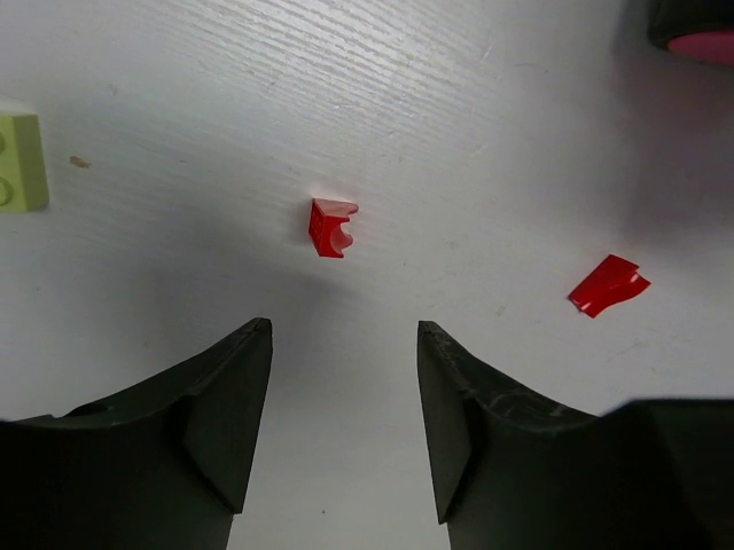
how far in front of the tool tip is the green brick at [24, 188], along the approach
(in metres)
That'd be 0.038 m.
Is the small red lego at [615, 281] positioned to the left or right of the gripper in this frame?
Right, as far as I can tell.
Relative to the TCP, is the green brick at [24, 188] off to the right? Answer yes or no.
No
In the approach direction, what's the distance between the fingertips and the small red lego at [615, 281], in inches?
Close to 2.5 in.
